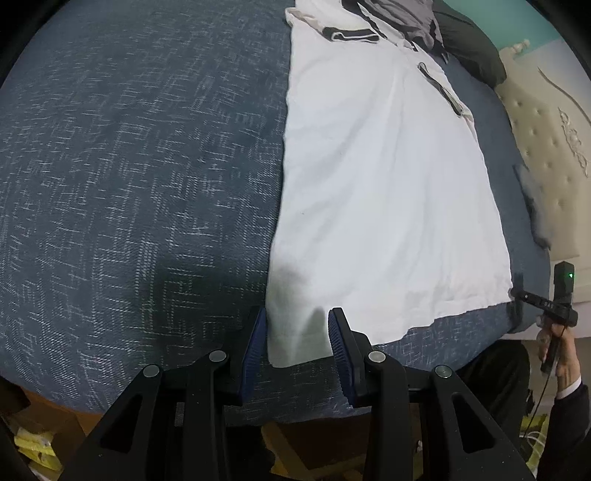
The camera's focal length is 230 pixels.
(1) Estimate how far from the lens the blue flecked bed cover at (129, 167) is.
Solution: 10.9 centimetres.
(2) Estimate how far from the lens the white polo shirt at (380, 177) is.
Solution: 18.3 centimetres.
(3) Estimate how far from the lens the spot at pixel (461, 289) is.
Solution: 21.5 centimetres.
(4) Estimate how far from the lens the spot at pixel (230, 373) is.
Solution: 6.8 centimetres.
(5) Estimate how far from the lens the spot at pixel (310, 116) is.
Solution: 16.5 centimetres.
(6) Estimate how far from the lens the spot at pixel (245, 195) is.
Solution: 13.7 centimetres.
